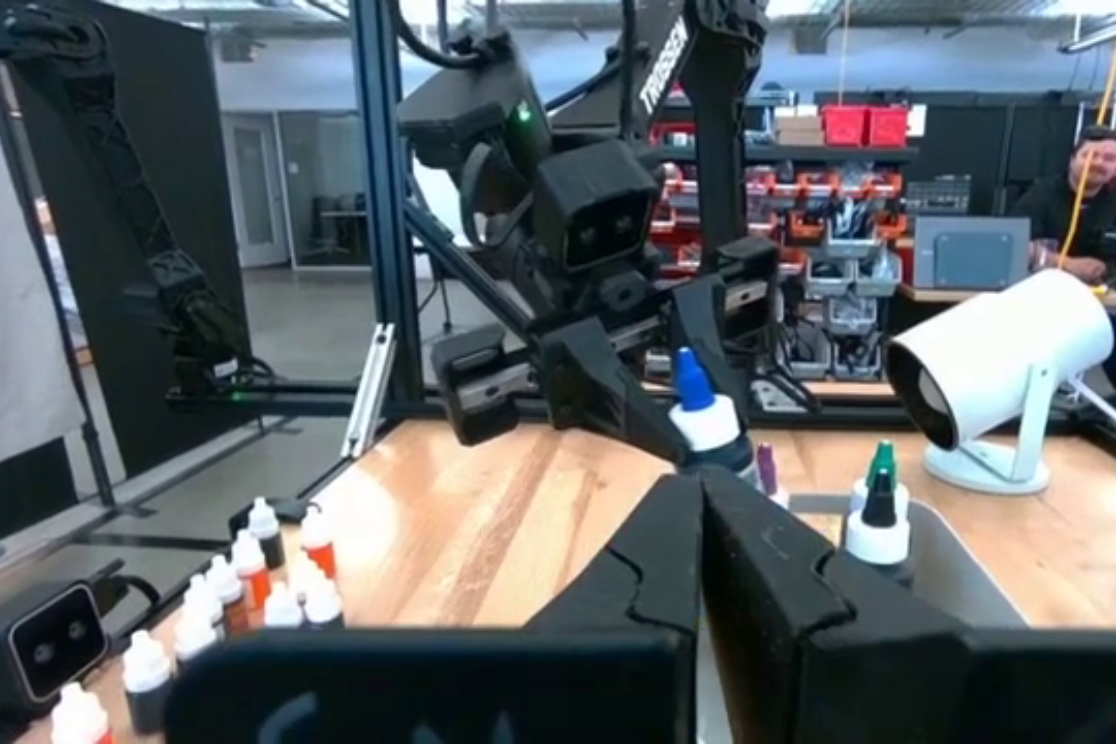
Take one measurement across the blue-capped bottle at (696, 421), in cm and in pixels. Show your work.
Actual size ≈ 2.6 cm
Endpoints: (675, 425), (737, 415)
Size in the image = sqrt((737 - 675)^2 + (425 - 415)^2) = 63 px
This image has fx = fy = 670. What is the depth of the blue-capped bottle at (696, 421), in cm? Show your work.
Distance from the camera = focal length * actual size / size in the image = 670 * 2.6 / 63 = 27.7 cm
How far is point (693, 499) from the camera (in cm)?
9.0
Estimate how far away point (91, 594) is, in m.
0.35
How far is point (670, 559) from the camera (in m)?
0.07
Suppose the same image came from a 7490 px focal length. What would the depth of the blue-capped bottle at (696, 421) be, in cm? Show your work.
Distance from the camera = focal length * actual size / size in the image = 7490 * 2.6 / 63 = 309.1 cm
